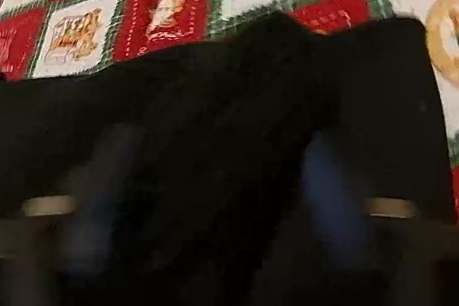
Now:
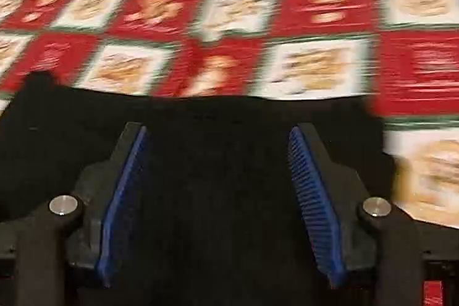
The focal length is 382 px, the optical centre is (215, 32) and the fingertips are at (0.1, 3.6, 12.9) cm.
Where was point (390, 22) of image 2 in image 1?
out of view
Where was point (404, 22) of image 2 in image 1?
out of view
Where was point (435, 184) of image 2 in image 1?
out of view
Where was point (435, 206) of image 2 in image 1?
out of view
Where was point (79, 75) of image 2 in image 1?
[34, 53]
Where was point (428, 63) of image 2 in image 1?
out of view
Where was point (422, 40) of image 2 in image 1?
out of view
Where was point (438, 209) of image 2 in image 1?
out of view
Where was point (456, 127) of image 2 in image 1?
out of view
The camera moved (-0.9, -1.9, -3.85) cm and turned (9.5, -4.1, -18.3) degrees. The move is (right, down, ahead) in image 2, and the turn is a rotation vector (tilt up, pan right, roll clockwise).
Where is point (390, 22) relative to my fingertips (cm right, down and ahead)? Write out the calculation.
Match in image 1: out of view, so can't triangulate
Depth by eye ≈ 29.4 cm
Right of the camera ≈ 14.5 cm
Down from the camera ≈ -0.8 cm
From the fingertips = (right, down, depth) - fingertips = (14.5, -0.8, 29.4) - (0.1, 3.6, 12.9) = (14.4, -4.4, 16.5) cm
Between the fingers? no
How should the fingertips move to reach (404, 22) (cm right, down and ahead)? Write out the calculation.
Match in image 1: out of view, so can't triangulate
Depth by eye ≈ 28.8 cm
Right of the camera ≈ 15.7 cm
Down from the camera ≈ -0.8 cm
From the fingertips = (right, down, depth) - fingertips = (15.7, -0.8, 28.8) - (0.1, 3.6, 12.9) = (15.6, -4.4, 15.9) cm
Between the fingers? no
